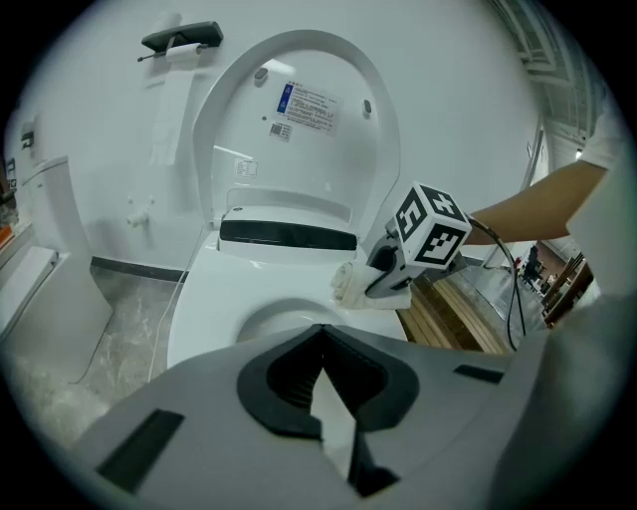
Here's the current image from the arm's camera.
> How far does the spot at <301, 264> lie from the point of view of this shot?
30.1 cm
> How far into the scene is the cloth at <348, 282>, counting from the camera?
24.0 cm
> I need to know which is nearer the camera, the spot at <229, 233> or the spot at <205, 349>.
The spot at <205, 349>
